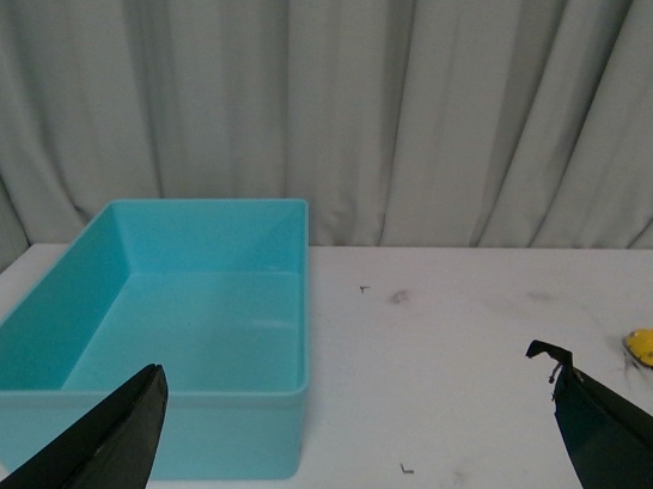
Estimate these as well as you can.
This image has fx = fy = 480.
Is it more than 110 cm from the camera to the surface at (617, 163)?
No
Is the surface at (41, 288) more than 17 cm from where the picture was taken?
Yes
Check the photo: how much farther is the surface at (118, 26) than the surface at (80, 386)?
8.2 cm
